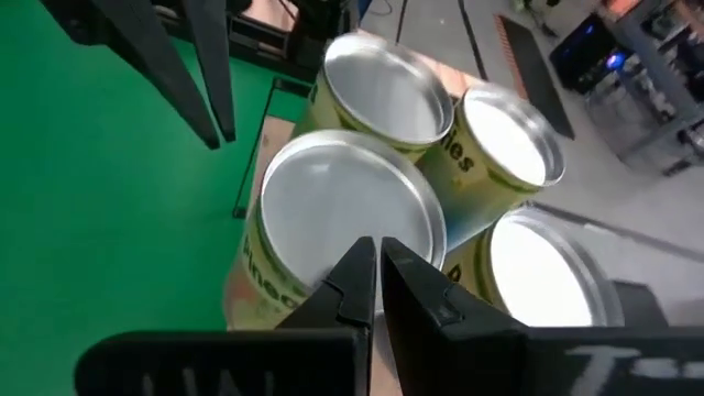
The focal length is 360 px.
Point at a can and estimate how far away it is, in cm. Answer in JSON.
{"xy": [380, 95], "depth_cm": 15.9}
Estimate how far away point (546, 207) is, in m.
2.03
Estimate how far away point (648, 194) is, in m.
2.63
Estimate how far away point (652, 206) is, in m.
2.56
